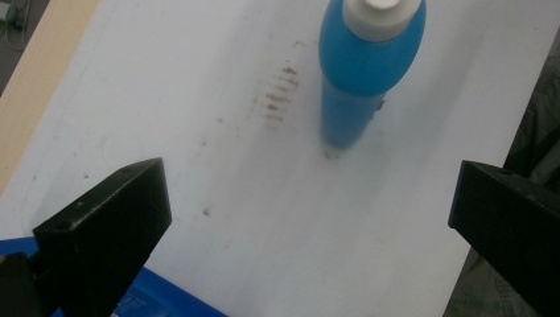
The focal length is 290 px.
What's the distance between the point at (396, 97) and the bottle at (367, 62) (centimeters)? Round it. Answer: The distance of the point at (396, 97) from the bottle at (367, 62) is about 18 cm.
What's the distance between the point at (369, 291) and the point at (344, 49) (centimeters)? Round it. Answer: The distance of the point at (369, 291) from the point at (344, 49) is about 24 cm.
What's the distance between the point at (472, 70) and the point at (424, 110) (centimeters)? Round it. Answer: The distance of the point at (472, 70) from the point at (424, 110) is about 6 cm.
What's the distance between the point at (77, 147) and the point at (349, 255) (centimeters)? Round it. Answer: The distance of the point at (77, 147) from the point at (349, 255) is about 34 cm.
